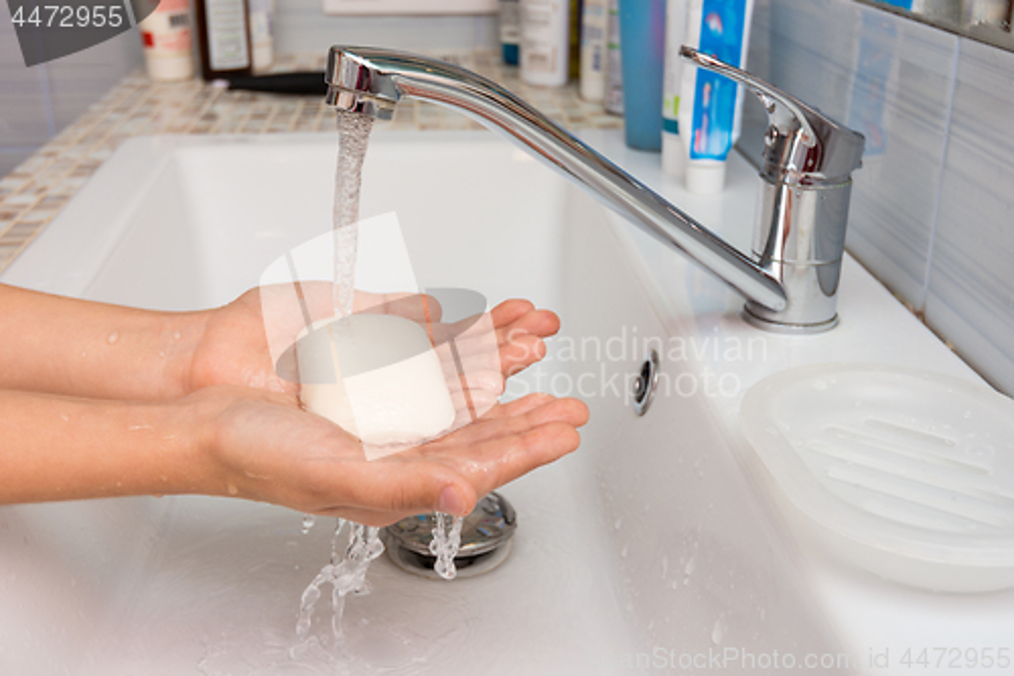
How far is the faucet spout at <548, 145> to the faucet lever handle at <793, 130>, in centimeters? 10.6 cm.
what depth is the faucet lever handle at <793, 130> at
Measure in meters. 0.580 m.
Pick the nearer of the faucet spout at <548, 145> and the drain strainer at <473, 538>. The faucet spout.
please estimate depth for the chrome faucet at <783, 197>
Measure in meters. 0.596 m.
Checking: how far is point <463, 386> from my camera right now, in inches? 25.0 in.
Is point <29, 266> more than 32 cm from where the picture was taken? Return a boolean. True
